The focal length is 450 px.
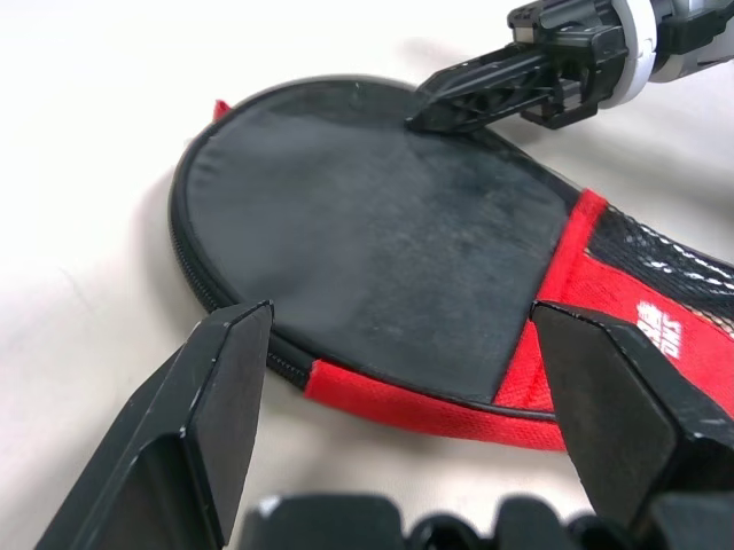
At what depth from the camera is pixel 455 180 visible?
0.215 meters

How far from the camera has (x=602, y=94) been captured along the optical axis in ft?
0.757

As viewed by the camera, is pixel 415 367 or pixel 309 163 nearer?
pixel 415 367

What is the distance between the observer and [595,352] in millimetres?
79

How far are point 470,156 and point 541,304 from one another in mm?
141

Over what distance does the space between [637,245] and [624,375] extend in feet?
0.530

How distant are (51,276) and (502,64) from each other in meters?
0.221

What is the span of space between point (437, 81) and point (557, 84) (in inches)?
2.41

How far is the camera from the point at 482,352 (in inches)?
6.22

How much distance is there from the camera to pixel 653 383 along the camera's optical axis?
0.066m

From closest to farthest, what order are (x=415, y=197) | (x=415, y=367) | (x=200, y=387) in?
(x=200, y=387), (x=415, y=367), (x=415, y=197)

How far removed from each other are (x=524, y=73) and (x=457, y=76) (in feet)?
0.108

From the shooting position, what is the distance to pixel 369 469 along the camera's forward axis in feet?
0.475

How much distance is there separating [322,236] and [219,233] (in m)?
0.040

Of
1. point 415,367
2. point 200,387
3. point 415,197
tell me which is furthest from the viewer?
point 415,197

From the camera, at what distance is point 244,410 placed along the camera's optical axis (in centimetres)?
7.9

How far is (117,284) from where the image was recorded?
171mm

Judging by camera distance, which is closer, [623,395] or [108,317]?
[623,395]

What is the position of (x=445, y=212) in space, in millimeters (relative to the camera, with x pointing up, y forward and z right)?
(28, 200, 35)

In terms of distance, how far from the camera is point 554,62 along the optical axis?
0.224 metres

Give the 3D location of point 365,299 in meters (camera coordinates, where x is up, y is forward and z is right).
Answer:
(-0.009, 0.165, 0.000)

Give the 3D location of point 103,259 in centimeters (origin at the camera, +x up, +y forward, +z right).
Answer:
(0.6, 17.6, -10.2)

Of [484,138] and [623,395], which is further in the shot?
[484,138]
